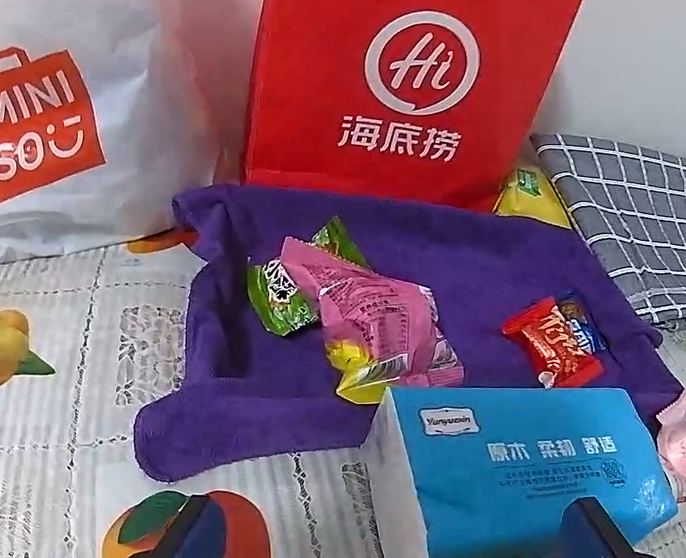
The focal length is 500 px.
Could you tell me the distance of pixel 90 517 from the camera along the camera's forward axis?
20.1 cm

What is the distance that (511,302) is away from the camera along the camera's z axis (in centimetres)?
39.1

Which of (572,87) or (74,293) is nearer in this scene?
(74,293)

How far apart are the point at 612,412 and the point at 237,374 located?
209 mm

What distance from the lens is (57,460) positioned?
0.220 m

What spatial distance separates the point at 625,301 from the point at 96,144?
42.3 centimetres

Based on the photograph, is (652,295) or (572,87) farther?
(572,87)

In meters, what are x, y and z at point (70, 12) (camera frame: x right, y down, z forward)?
(-0.155, -0.158, 0.223)

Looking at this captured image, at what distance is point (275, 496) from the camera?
0.761 ft

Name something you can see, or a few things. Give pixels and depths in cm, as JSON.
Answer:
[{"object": "blue tissue pack", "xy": [525, 481], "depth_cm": 19.6}, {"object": "red candy", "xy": [553, 343], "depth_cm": 32.7}, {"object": "green packet", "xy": [285, 302], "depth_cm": 30.9}, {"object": "purple towel", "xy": [484, 262], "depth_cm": 42.7}, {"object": "white bag", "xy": [22, 51], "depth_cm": 22.9}, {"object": "pink bag", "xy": [383, 311], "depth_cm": 25.5}]

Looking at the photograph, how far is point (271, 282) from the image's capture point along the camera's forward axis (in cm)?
31.3

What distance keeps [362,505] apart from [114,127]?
0.887 ft

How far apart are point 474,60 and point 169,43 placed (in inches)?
8.48

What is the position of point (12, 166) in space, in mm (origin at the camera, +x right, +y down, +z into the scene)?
(-219, -85, 275)

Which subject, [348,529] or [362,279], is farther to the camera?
[362,279]

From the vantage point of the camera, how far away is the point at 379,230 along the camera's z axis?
413mm

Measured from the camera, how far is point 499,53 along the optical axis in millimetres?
342

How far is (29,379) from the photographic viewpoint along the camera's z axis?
0.253 metres
